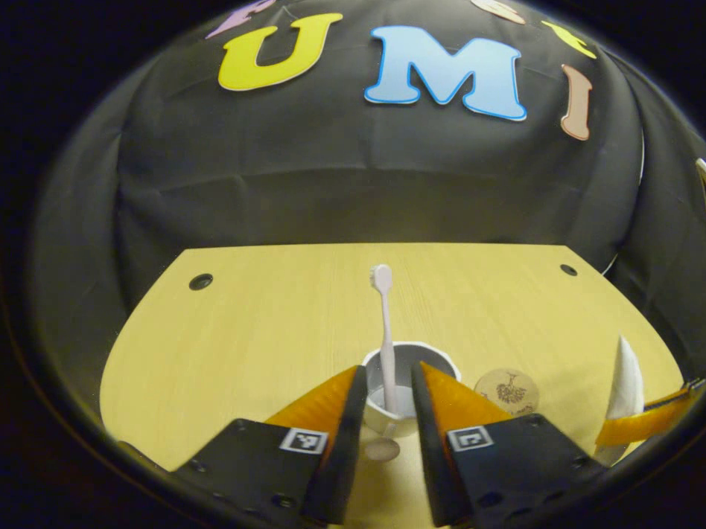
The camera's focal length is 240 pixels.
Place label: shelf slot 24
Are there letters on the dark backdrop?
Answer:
Yes, there are several colourful letters on it.
Is the point at (440, 164) at less than 30 cm from the camera? Format: JSON
Answer:
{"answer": false}
How far is the point at (569, 313) away from the coaster at pixel (508, 389) in centimetres? Format: JSON
Answer:
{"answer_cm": 27.1}
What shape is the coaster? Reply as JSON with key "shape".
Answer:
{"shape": "round"}
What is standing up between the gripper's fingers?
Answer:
A toothbrush in a cup
Estimate how far from the lens the coaster at pixel (508, 389) is. Measure in centimetres. Format: JSON
Answer:
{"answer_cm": 22.0}
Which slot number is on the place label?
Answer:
Slot 24
Estimate the depth separation of the point at (405, 162) relative to the point at (426, 318). Measure in centimetres. Format: JSON
Answer:
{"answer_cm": 11.9}
